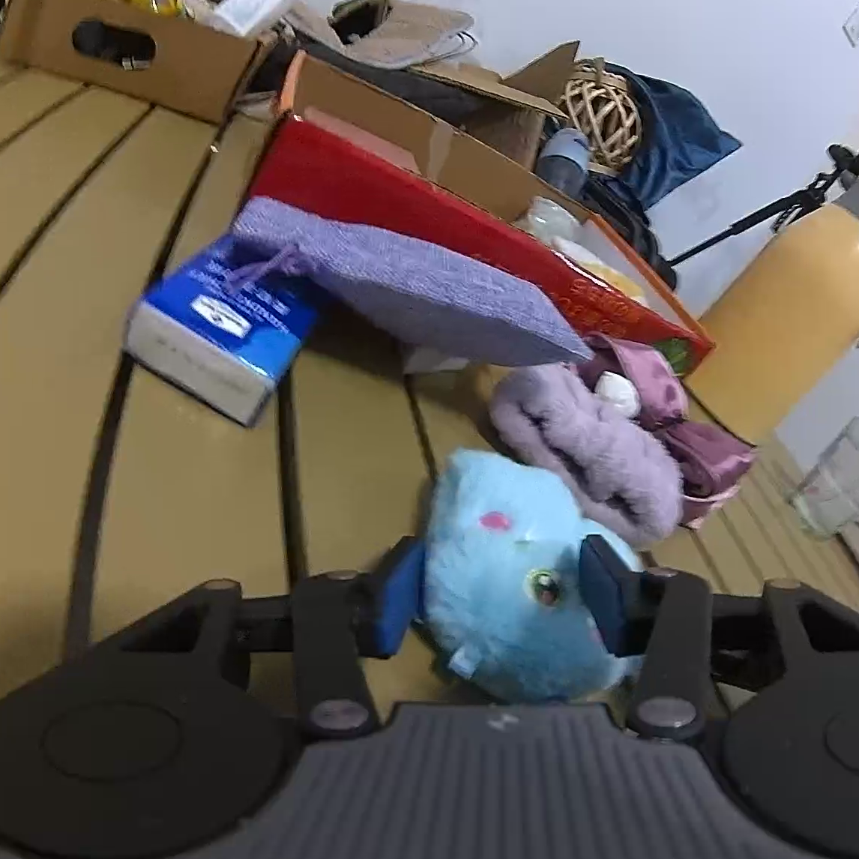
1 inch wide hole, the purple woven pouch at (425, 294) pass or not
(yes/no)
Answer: no
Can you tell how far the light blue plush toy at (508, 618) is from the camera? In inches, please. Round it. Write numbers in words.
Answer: five inches
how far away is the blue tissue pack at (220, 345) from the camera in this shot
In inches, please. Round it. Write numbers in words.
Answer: six inches
